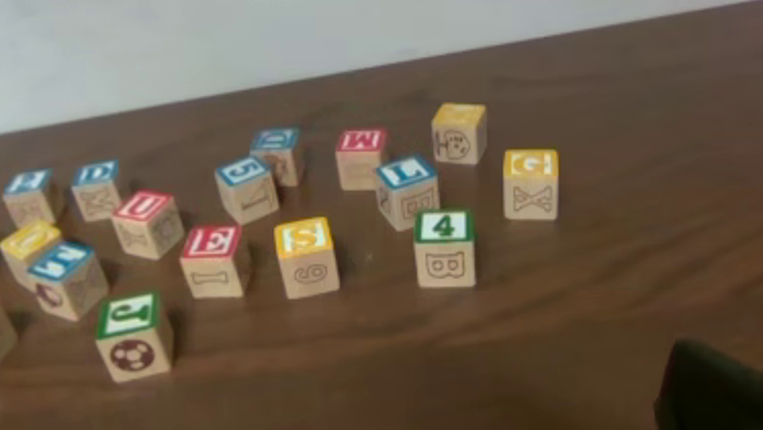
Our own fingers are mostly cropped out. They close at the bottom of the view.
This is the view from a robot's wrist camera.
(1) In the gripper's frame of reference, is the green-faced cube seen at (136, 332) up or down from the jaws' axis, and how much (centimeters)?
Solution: Down 13.4 cm.
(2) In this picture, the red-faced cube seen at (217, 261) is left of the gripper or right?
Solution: Left.
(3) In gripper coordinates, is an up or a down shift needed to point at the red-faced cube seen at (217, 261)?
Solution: Down.
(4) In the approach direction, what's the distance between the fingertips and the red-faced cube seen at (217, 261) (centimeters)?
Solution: 23.8 cm.
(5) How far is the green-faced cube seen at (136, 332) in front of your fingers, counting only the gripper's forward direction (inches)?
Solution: 7.4 in.
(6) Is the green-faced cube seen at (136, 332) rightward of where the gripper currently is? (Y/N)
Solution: N.
